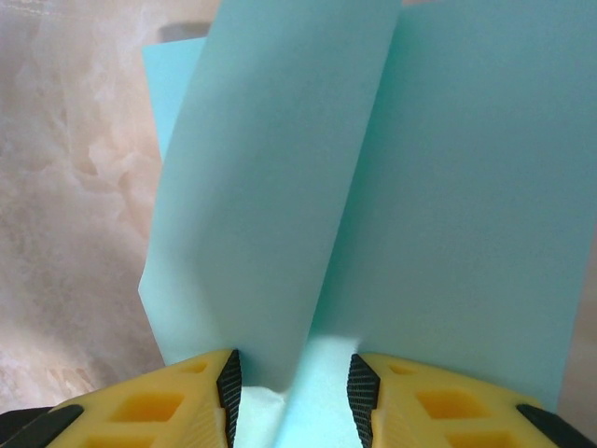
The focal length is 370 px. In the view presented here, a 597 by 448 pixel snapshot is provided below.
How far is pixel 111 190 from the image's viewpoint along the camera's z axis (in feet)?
0.41

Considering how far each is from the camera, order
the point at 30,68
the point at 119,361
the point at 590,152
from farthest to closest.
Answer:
the point at 119,361 > the point at 30,68 > the point at 590,152

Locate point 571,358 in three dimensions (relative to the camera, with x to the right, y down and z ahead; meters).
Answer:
(0.049, 0.024, 0.065)

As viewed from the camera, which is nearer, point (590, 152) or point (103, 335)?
point (590, 152)

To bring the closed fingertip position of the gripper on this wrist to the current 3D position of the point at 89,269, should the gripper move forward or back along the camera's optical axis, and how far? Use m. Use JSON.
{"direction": "forward", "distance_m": 0.056}

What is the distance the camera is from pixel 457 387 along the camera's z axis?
7.0cm

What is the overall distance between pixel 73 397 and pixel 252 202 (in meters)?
0.19

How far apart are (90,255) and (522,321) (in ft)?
0.48

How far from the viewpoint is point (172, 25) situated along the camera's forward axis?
9.0 centimetres

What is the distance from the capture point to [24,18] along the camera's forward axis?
0.12 meters

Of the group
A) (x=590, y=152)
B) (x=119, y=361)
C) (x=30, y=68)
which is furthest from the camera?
(x=119, y=361)

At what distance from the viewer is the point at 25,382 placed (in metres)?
0.24

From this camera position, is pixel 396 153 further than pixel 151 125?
No

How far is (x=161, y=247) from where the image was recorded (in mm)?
98

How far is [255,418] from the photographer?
0.347ft

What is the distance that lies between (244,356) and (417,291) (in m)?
0.05

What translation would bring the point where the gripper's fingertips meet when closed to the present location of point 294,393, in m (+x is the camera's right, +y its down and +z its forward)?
(-0.002, 0.011, 0.009)

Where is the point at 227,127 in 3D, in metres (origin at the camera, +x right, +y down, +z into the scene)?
(-0.016, -0.022, 0.080)

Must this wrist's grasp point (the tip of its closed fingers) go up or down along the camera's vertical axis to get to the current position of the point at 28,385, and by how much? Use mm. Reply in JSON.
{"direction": "down", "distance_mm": 67}

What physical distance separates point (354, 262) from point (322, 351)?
27 mm

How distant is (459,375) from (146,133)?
102 mm

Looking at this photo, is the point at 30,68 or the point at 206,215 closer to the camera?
the point at 206,215

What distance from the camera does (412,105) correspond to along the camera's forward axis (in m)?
0.07

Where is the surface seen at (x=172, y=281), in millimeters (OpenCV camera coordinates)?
(-34, 14, 98)

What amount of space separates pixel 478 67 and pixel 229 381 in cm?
8.2

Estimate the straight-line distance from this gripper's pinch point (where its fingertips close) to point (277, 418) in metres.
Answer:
0.03

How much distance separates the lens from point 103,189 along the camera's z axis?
0.13 m
